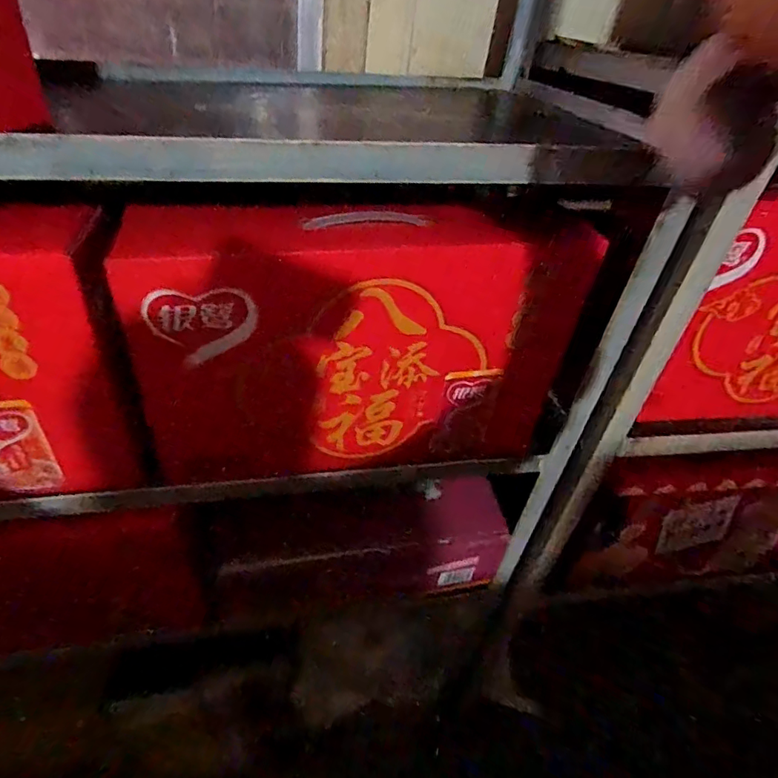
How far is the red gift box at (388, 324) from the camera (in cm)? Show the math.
Edge pixels: (106, 266), (604, 259)
True size ≈ 48.0 cm
Size in the image = √((604 - 106)² + (266 - 259)²) = 498 px
Focal length ≈ 480 px
Distance from the camera = focal length × true size / size in the image = 480 × 48.0 / 498 = 46.3 cm
